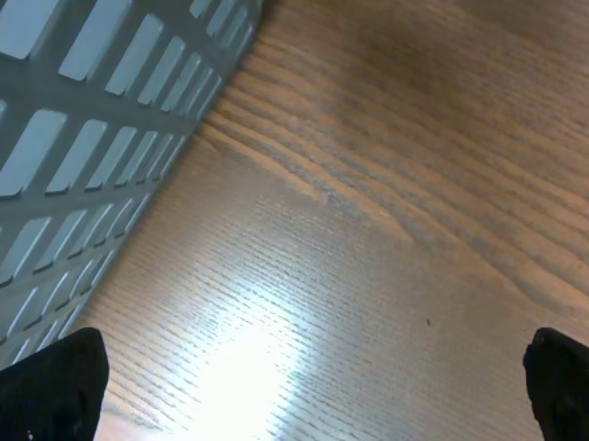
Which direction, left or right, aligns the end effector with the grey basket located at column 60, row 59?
Left.

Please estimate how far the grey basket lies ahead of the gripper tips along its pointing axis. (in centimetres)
3.8 cm.

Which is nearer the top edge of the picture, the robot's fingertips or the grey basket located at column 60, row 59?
The grey basket located at column 60, row 59.

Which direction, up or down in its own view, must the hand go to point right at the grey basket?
Up.

